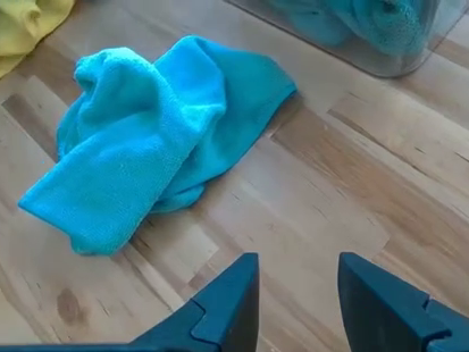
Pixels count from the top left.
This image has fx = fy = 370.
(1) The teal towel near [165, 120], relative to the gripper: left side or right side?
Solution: Left
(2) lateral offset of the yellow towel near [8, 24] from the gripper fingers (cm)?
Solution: Left 27.3 cm
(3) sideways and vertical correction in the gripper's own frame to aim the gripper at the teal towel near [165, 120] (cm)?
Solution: Left 8.2 cm; up 2.1 cm
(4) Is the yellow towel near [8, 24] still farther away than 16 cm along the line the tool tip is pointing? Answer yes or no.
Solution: Yes
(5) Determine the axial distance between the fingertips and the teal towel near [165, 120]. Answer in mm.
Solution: 160 mm
